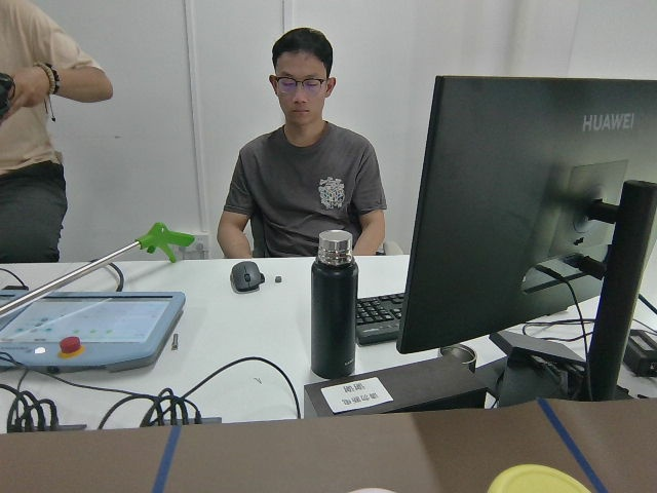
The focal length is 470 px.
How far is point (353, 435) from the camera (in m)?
0.486
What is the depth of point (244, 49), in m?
2.123
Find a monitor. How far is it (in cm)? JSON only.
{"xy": [530, 158], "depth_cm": 52.5}
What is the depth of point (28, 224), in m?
1.227
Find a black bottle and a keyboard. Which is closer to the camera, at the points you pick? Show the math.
Black bottle: at (334, 285), depth ≈ 67.8 cm
Keyboard: at (380, 312), depth ≈ 89.3 cm
Comparison: 67.8 < 89.3
Answer: black bottle
